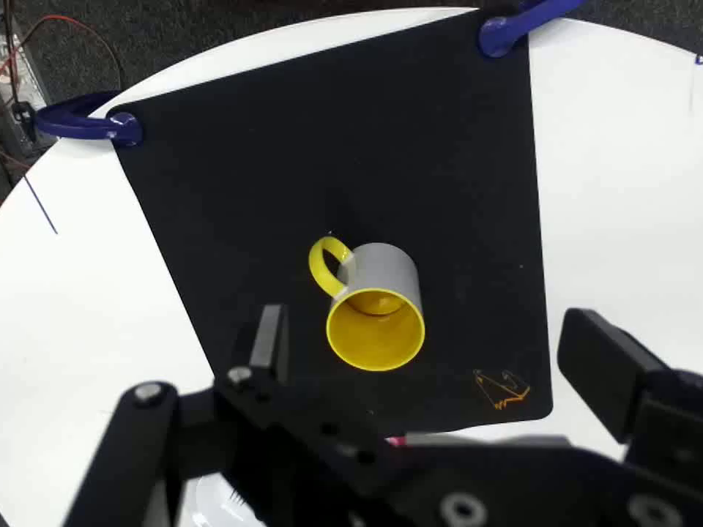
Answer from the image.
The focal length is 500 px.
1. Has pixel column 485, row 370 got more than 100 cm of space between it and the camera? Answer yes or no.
No
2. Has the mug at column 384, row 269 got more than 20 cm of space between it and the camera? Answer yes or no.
Yes
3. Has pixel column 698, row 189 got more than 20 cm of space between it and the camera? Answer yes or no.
Yes
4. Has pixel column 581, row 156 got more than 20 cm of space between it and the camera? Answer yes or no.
Yes
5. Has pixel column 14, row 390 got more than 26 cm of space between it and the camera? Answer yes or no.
Yes
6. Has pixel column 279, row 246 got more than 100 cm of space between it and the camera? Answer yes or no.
No
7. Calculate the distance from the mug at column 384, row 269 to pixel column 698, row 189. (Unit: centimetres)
27.9
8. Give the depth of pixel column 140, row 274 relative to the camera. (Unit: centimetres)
52.5
